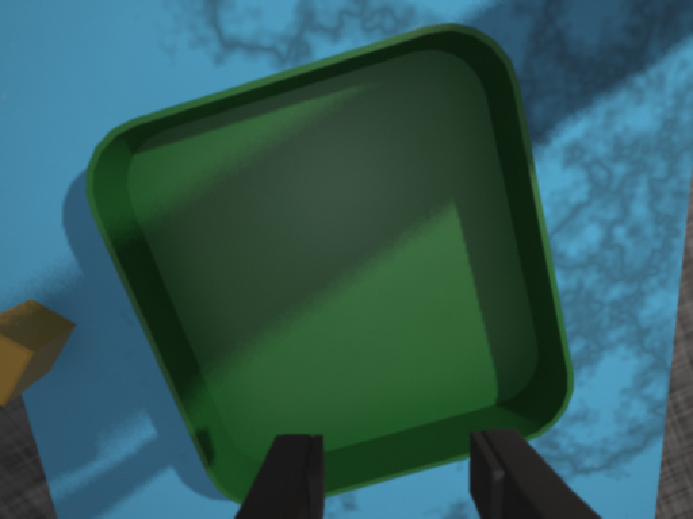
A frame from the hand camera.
The Euclidean distance from the block @ x=29, y=346 to the tray @ x=343, y=260 measures 16 centimetres.
The camera sees the block @ x=29, y=346 at a depth of 21 centimetres.
The tray @ x=343, y=260 is at a depth of 24 centimetres.
Of the surface at x=596, y=80 and the surface at x=454, y=416, the shallower in depth is the surface at x=596, y=80.
In the depth comparison of the surface at x=12, y=485 and the surface at x=632, y=18, the closer one is the surface at x=632, y=18.
The range from the camera to the surface at x=345, y=258 is 24 centimetres.
